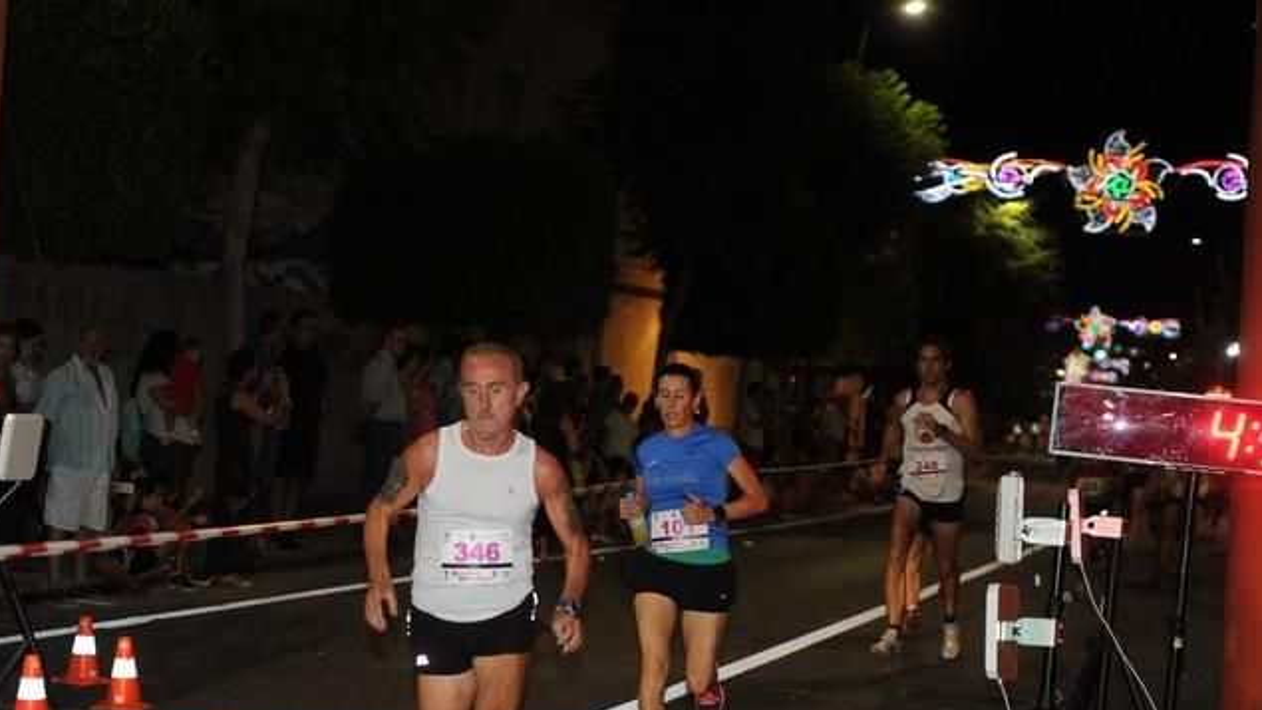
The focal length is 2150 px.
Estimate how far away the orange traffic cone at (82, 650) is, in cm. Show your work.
Endpoints: (91, 615), (63, 685)
Real span ≈ 40.1 cm
Span in pixels = √((91 − 63)² + (685 − 615)²) = 75 px
Distance = focal length × real span / span in pixels = 2150 × 40.1 / 75 = 1149.5 cm
